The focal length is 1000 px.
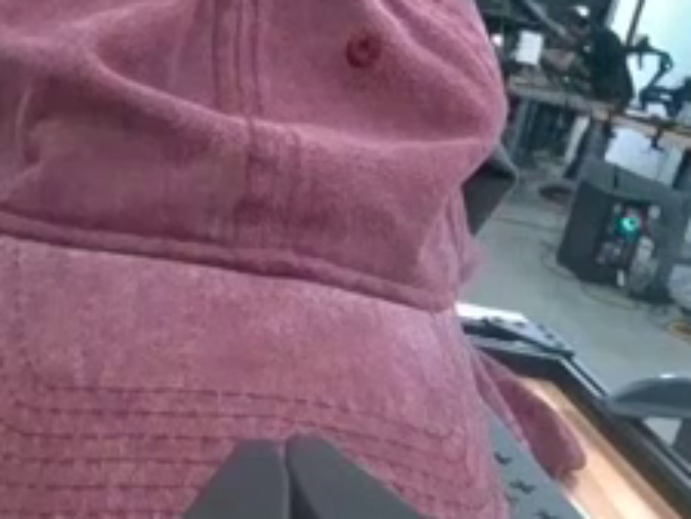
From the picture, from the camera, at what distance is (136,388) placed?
0.181 m

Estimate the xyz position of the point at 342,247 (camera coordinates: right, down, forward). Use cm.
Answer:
(-0.2, -0.2, 21.8)

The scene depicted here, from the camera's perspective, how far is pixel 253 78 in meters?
0.236

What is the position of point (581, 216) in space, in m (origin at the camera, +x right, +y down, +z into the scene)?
(1.200, -0.216, 5.481)

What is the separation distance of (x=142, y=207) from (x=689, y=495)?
51.2cm

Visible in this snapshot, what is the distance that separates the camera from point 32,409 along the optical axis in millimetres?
178

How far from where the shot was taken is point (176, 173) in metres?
0.205

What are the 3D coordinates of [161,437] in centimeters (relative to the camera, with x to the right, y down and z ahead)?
(-3.3, 3.2, 17.4)

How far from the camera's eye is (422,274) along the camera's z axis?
23.3 cm

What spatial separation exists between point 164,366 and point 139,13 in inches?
3.44

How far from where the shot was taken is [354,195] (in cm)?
22.0

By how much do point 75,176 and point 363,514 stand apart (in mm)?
142

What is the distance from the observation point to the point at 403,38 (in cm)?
25.8

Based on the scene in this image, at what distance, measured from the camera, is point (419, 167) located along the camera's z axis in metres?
0.234

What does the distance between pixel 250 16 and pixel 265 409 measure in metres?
0.106

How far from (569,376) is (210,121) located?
637mm

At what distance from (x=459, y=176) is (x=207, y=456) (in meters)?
0.104

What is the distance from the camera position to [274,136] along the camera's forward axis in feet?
0.700
